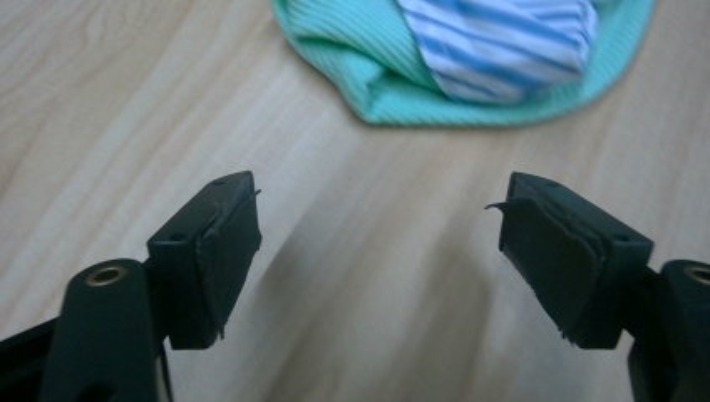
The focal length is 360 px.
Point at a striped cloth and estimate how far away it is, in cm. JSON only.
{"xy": [504, 47], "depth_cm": 12.2}
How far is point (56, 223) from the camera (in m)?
0.116
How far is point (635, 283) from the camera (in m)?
0.067
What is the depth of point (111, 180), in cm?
12.2
